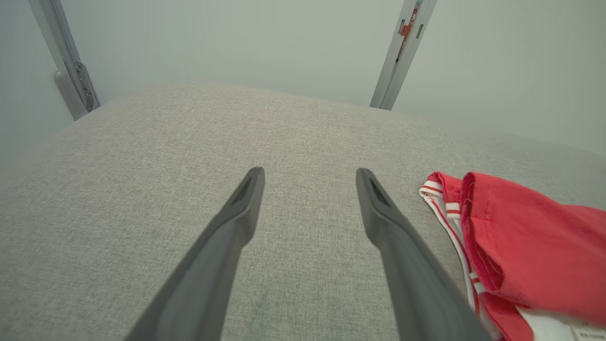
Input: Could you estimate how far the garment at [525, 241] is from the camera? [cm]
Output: It's 18.6cm away.
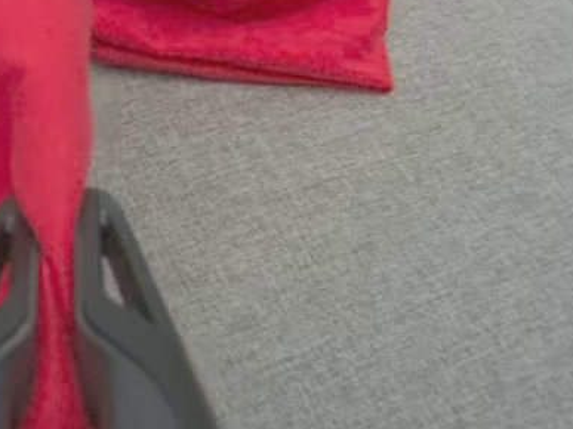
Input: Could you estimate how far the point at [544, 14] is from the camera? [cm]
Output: It's 29.1cm away.
